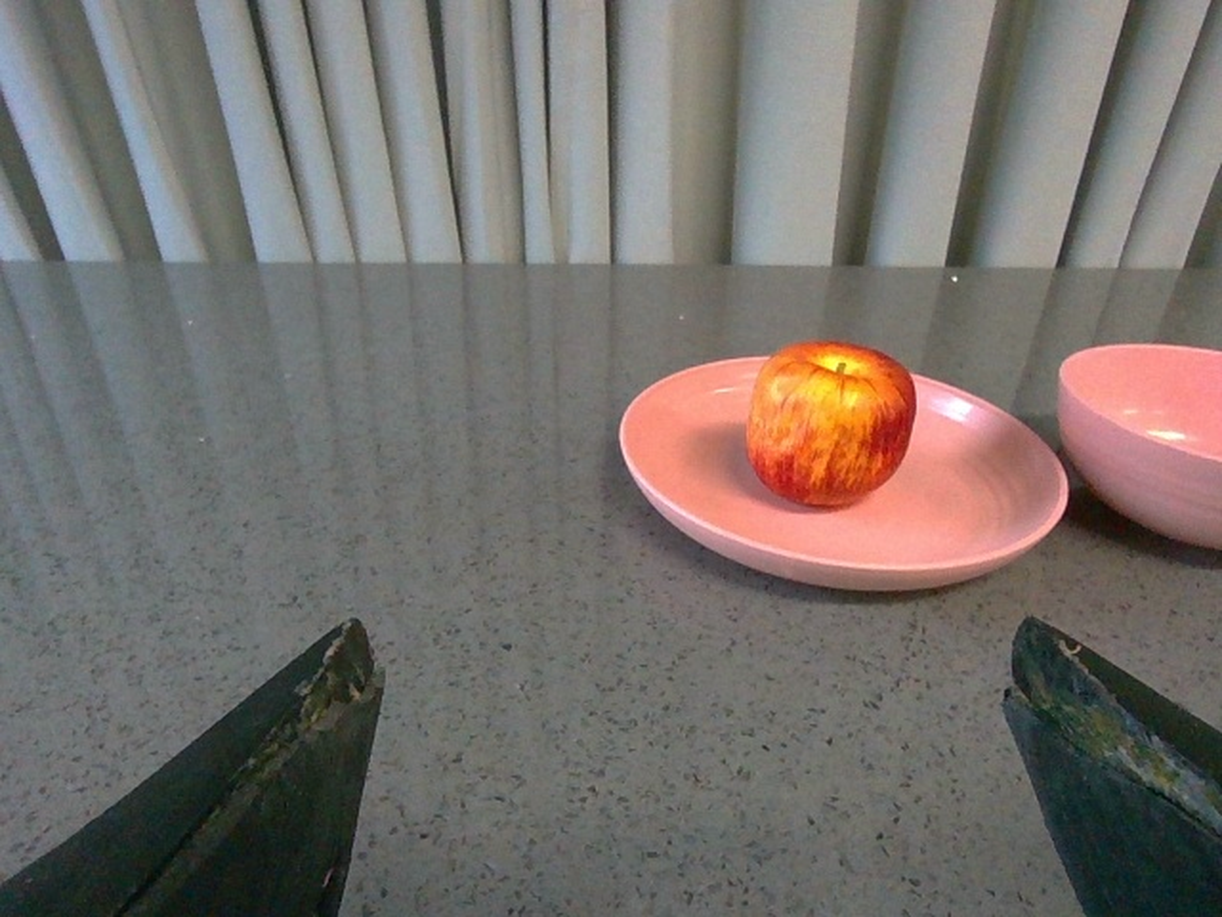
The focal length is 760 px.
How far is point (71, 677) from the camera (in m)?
0.25
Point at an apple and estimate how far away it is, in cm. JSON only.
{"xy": [829, 419], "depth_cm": 30.2}
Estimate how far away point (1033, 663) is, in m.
0.09
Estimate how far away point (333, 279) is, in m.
0.68
